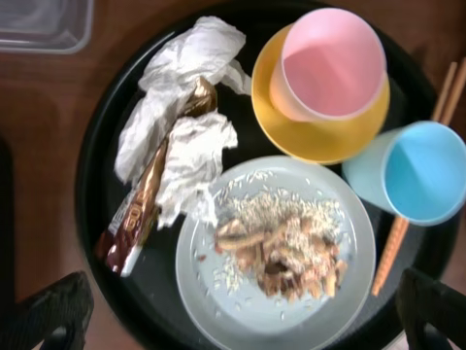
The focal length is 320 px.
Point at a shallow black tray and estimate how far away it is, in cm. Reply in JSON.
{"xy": [142, 296], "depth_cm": 28.9}
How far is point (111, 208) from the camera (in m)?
0.283
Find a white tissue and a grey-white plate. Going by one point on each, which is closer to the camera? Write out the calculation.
White tissue: pixel (198, 54), depth ~ 26.5 cm
Grey-white plate: pixel (245, 320), depth ~ 30.3 cm
Compare the depths: 26.5 < 30.3
Closer: white tissue
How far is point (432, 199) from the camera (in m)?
0.248
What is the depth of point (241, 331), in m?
0.302
